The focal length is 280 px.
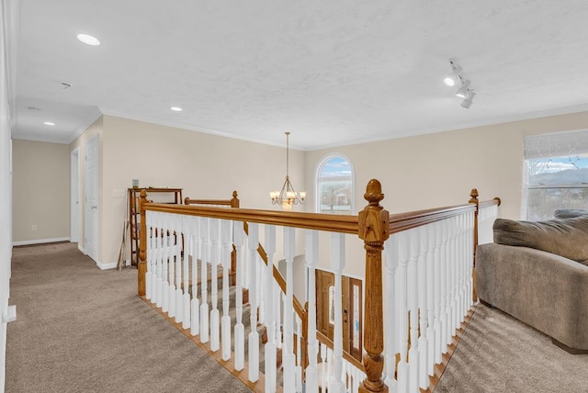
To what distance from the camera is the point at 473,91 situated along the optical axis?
326 cm

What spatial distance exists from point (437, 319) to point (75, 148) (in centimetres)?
682

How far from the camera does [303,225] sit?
1111mm

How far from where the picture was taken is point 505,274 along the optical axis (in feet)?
6.91

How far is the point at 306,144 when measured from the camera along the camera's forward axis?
6617mm

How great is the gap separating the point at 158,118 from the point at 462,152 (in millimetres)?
5024

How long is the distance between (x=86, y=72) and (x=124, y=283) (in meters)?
2.31

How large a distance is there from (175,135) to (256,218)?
3997mm

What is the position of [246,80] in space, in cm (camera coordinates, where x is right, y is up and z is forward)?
(-51, 125, 303)

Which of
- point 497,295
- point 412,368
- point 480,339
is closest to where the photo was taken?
point 412,368

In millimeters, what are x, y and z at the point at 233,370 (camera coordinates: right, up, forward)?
(-334, -968, 1564)

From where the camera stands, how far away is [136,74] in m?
2.89

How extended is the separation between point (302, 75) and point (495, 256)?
2.38m

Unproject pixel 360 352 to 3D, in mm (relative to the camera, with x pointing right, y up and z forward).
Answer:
(1385, -3237, 5852)

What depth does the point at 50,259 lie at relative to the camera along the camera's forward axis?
4500mm

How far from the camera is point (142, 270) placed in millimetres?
2678

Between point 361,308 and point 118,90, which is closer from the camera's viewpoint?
point 118,90

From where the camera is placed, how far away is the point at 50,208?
19.9 feet

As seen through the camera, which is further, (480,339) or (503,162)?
(503,162)

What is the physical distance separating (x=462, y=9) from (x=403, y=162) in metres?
3.76

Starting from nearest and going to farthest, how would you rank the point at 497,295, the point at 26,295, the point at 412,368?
the point at 412,368 < the point at 497,295 < the point at 26,295

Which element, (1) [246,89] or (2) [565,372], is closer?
(2) [565,372]

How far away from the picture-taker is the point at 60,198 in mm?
6191
